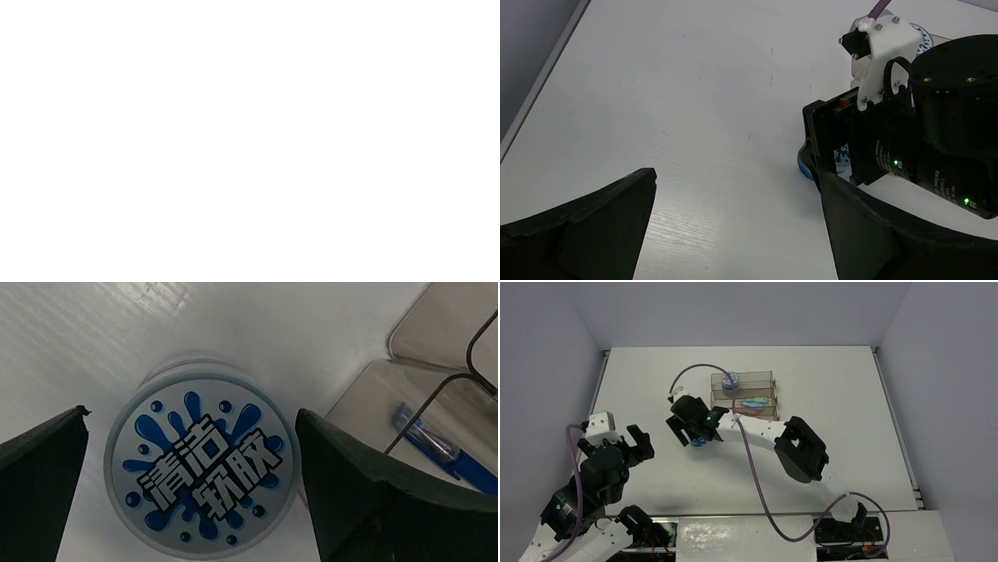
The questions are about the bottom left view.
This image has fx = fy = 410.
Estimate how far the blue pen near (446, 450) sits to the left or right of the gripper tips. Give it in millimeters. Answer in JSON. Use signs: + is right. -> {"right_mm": 124}
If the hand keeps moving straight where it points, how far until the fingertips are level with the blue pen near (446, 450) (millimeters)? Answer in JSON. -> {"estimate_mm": 15}
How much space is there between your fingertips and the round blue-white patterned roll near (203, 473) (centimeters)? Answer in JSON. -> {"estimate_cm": 2.5}
